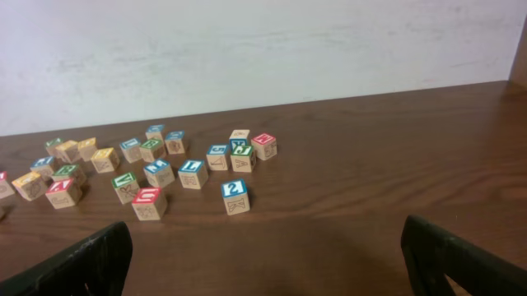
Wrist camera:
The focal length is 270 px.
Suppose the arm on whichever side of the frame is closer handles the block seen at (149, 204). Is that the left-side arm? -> Yes
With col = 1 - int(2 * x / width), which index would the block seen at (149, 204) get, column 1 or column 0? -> Column 1
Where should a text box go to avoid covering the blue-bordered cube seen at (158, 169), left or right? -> Right
